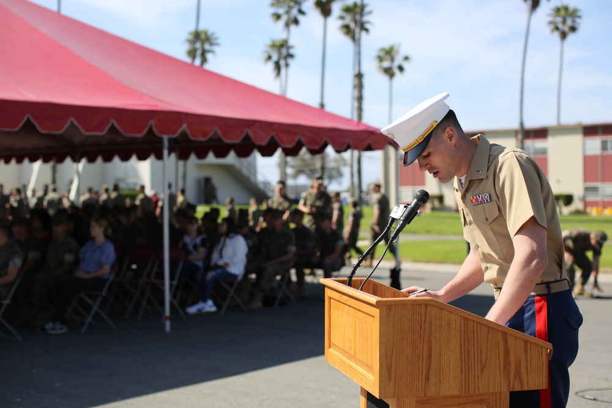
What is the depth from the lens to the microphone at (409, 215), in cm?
249.2
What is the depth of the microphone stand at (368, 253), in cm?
254.9
